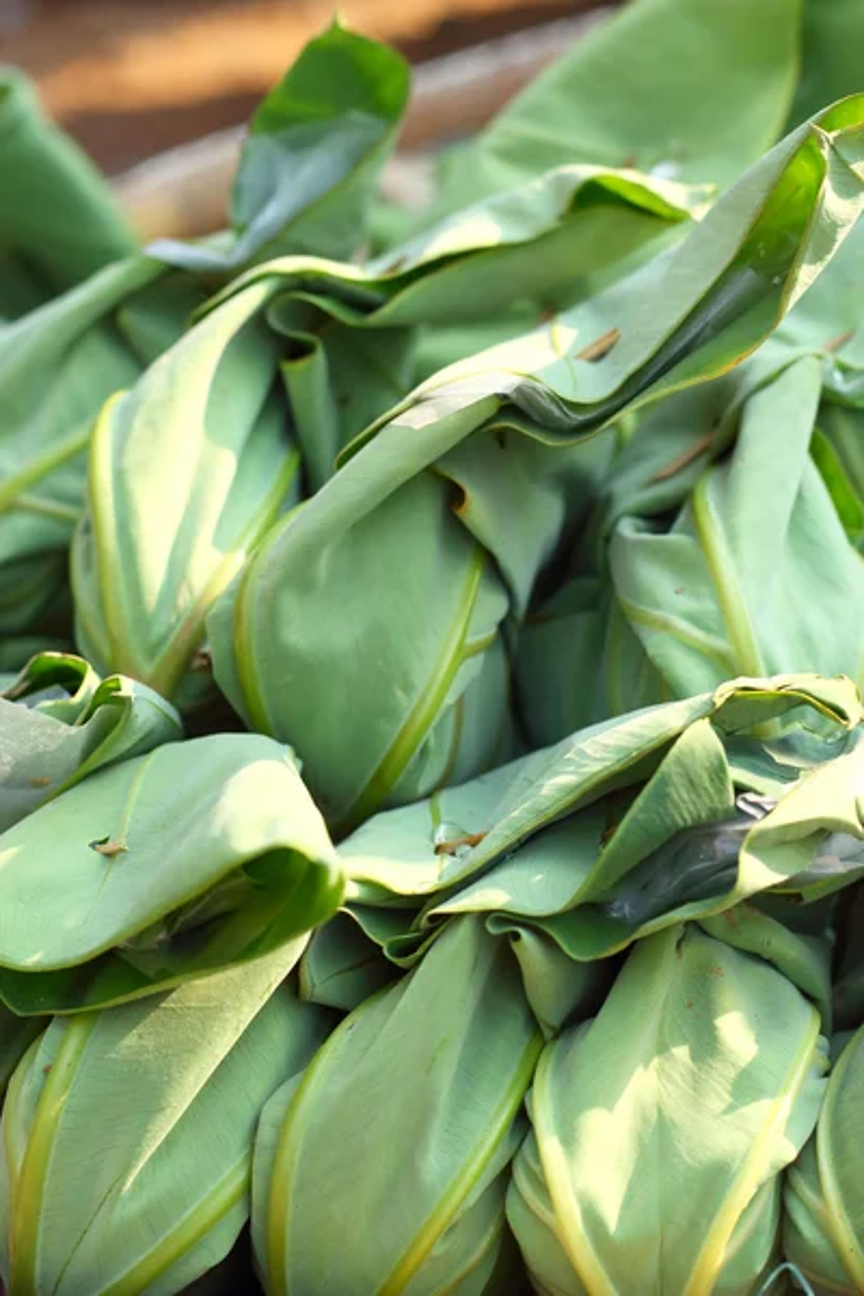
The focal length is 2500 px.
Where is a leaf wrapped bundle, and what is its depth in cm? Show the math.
Location: (405, 1139)
Edges: (322, 1294), (495, 940)
Span in the image = √((495 - 322)² + (1294 - 940)²) = 394 px
Actual span ≈ 13.0 cm
Depth = focal length · actual span / span in the image = 2500 · 13.0 / 394 = 82.5 cm
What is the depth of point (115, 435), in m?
0.951
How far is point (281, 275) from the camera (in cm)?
97.5
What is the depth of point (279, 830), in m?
0.769
